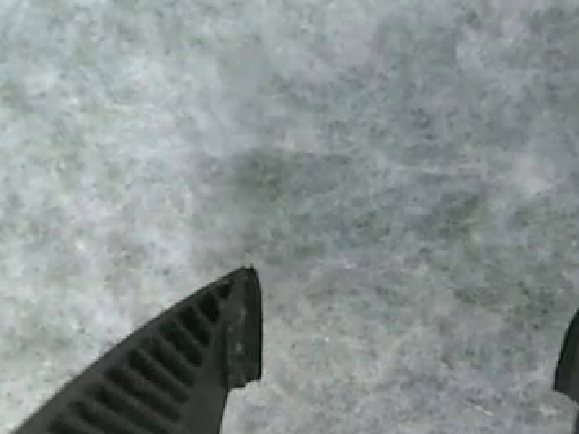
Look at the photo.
(1) Camera-to-spot at 539,284 range? (Unit: meters) Number only.
Solution: 0.127
(2) Report the depth value at the spot at 105,51. (Unit: meters) Number only.
Solution: 0.122
(3) Guess how far the carpet seen at 431,31 is from the lens. (Unit: meters) Number only.
Solution: 0.118
